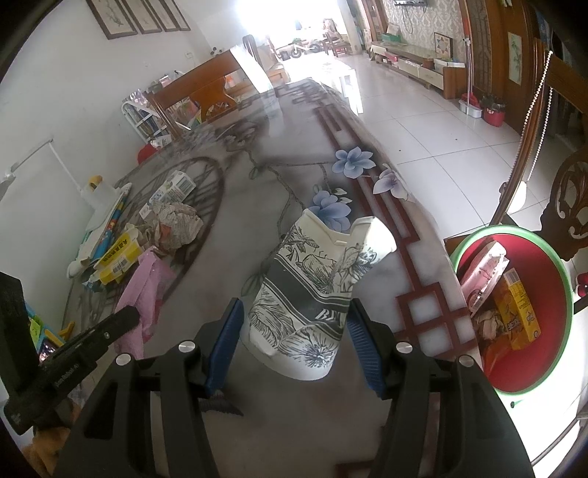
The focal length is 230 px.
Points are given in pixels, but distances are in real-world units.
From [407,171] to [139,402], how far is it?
1.426 meters

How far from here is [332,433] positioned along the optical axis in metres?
0.125

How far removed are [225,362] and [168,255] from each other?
266 mm

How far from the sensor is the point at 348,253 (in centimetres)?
11.4

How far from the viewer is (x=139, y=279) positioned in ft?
0.580

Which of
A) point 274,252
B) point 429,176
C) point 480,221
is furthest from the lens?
point 429,176

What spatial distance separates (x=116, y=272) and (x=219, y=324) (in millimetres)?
318

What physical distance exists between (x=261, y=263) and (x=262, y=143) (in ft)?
0.808

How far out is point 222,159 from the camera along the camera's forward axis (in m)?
0.390

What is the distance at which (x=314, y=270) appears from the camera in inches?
4.72

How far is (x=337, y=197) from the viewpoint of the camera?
0.243m

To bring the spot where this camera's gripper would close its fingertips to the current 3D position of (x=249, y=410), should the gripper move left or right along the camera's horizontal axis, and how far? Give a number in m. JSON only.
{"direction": "left", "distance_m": 0.038}

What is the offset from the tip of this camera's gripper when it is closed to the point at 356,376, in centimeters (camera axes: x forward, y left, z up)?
(1.5, -4.6, -5.8)

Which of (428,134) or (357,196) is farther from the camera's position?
(428,134)

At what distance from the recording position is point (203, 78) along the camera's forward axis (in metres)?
0.525

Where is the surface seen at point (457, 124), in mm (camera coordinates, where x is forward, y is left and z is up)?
(1251, -1316, 998)

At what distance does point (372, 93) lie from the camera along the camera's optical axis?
6.006 feet

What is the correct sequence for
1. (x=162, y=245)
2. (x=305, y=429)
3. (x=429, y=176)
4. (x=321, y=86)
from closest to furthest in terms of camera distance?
1. (x=305, y=429)
2. (x=162, y=245)
3. (x=321, y=86)
4. (x=429, y=176)

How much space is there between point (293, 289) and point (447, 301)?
12.7 cm

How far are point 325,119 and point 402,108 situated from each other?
1.820 meters

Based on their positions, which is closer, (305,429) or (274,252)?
(305,429)

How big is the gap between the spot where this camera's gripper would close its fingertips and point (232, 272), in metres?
0.127

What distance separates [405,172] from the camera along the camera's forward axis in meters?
1.163

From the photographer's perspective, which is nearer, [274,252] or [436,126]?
[274,252]

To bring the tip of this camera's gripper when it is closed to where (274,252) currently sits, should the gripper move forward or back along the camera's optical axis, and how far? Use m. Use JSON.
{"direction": "forward", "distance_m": 0.103}

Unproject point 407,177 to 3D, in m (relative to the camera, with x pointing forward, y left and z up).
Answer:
(1.142, -0.656, 0.411)

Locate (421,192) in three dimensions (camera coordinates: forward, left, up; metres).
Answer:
(1.062, -0.694, 0.309)
